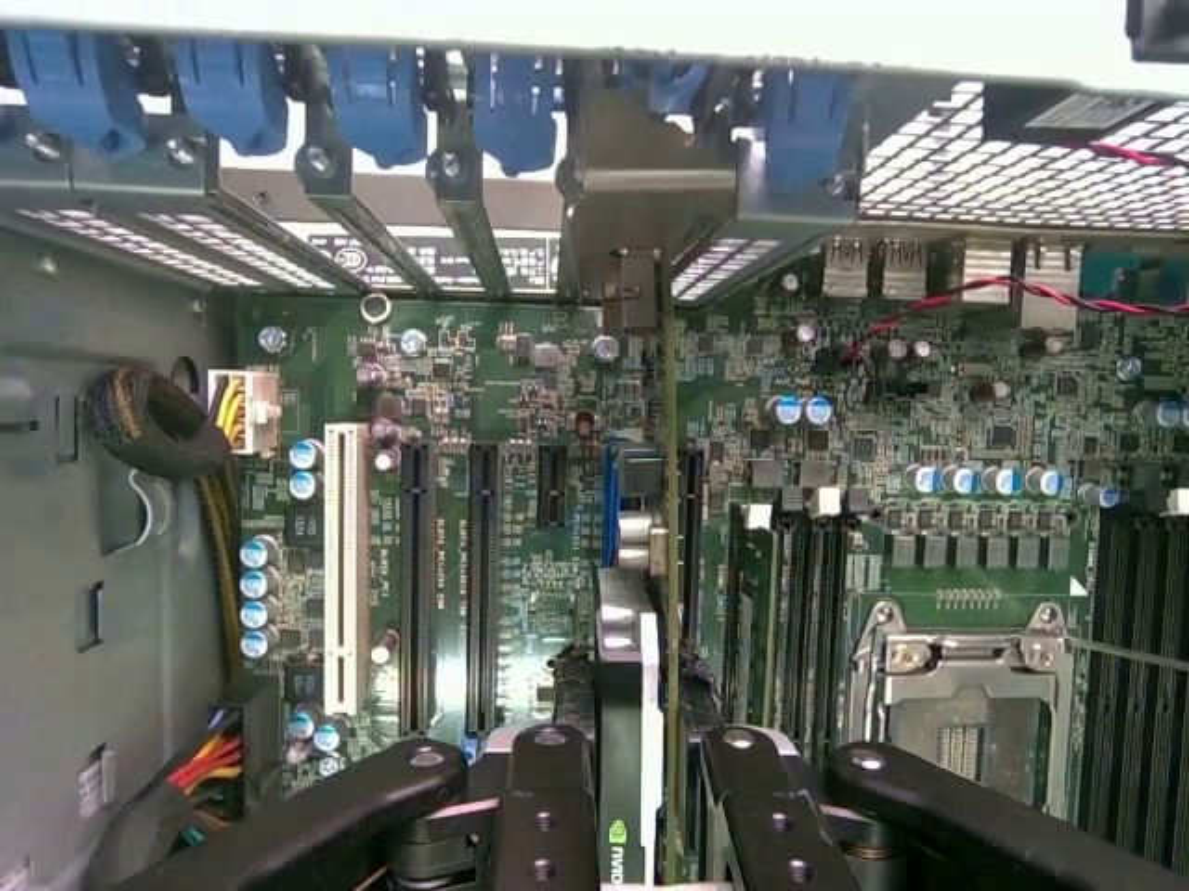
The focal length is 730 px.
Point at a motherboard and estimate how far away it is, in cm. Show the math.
Pixel: (901, 477)
Edges: (244, 506), (1100, 538)
Apparent size = √((1100 − 244)² + (538 − 506)²) = 857 px
Physical size ≈ 27.5 cm
Depth = focal length × physical size / apparent size = 730 × 27.5 / 857 = 23.4 cm
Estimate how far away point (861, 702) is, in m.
0.235
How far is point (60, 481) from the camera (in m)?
0.152
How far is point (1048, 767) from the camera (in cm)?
24.1
